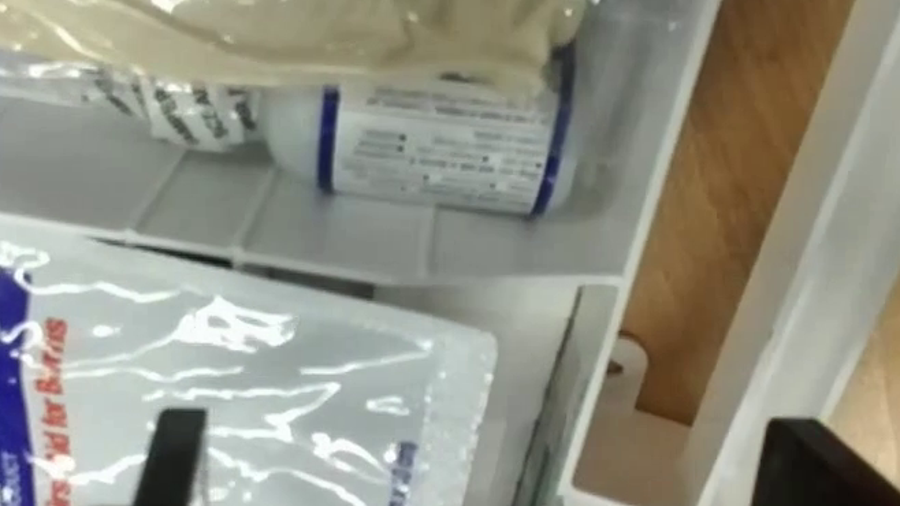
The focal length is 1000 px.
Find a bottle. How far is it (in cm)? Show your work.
Location: (449, 142)
Edge pixels: (279, 169), (585, 127)
Span in the image = sqrt((585 - 279)^2 + (169 - 127)^2) = 309 px
Physical span: about 5.3 cm
Depth = focal length * physical span / span in the image = 1000 * 5.3 / 309 = 17.2 cm
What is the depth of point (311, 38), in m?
0.16
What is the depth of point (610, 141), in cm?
17.4
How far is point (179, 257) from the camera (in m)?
0.18
